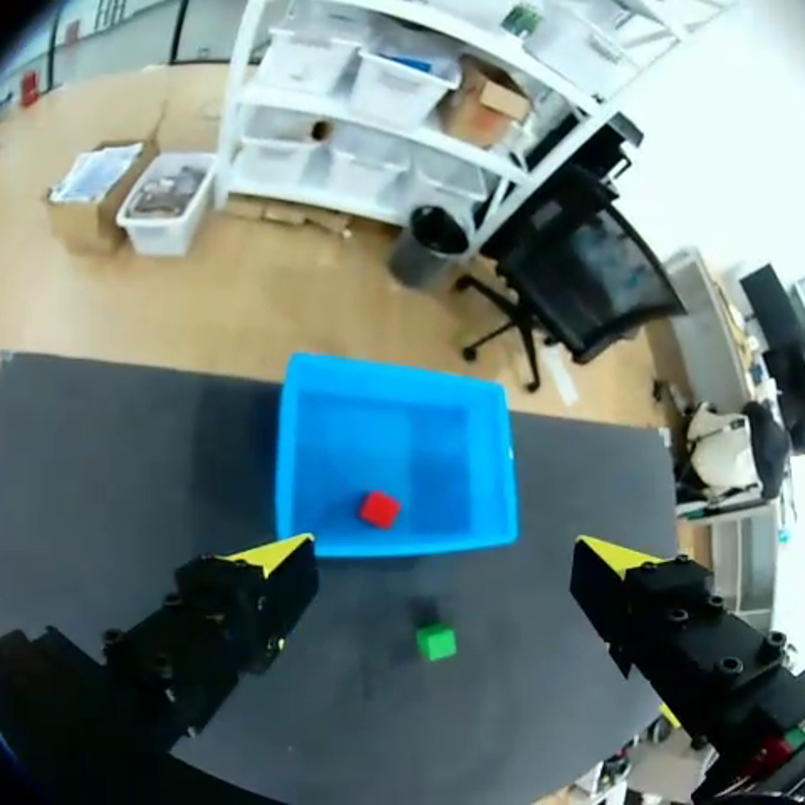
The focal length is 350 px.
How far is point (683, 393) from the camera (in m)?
2.48
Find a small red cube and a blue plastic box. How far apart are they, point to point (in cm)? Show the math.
Small red cube: at (379, 510), depth ~ 32.1 cm
Blue plastic box: at (420, 436), depth ~ 39.7 cm
Offset across the image ~ 7.3 cm
Depth offset = 39.7 - 32.1 = 7.6 cm
Total distance = sqrt(offset across the image**2 + depth offset**2) = sqrt(7.3**2 + 7.6**2) = 10.5 cm
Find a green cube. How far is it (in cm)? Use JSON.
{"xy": [435, 638], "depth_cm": 30.8}
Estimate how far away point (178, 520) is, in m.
0.25
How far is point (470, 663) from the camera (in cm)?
34.3
